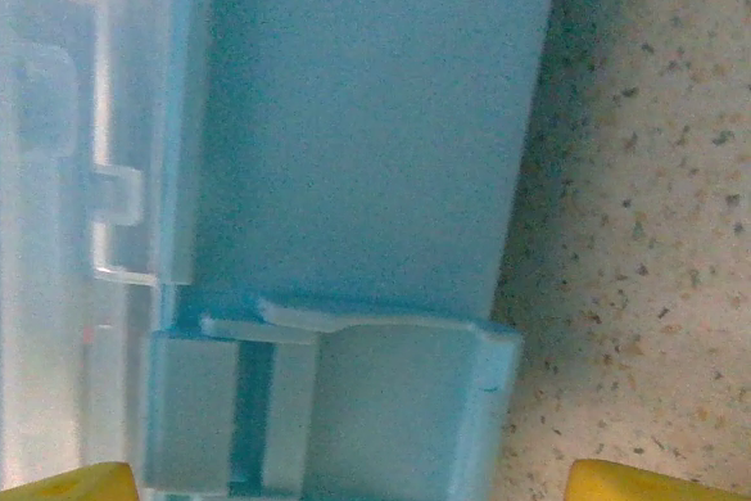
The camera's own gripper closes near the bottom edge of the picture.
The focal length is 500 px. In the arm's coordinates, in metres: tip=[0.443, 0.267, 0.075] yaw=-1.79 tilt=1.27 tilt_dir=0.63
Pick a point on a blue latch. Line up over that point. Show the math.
Blue latch: at (328, 437)
Going straight down, the gripper lands at: (349, 487)
Offset right in the picture ~ 0.003 m
Offset up in the picture ~ 0.010 m
Picture right, in the arm's axes = (cos(yaw), sin(yaw)) = (cos(-1.79), sin(-1.79)) = (-0.217, -0.976)
Picture up, in the arm's axes = (-sin(yaw), cos(yaw)) = (0.976, -0.217)
Move = offset right * picture right + offset up * picture up = 0.003 * (-0.217, -0.976) + 0.010 * (0.976, -0.217) = (0.009, -0.005) m
Goal = tip + move = (0.443, 0.267) + (0.009, -0.005) = (0.452, 0.262) m
Distance to move = sqrt(0.009**2 + (-0.005)**2) = 0.010 m
Lined up before the move (within 0.02 m)? 0.010 < 0.02, so yes
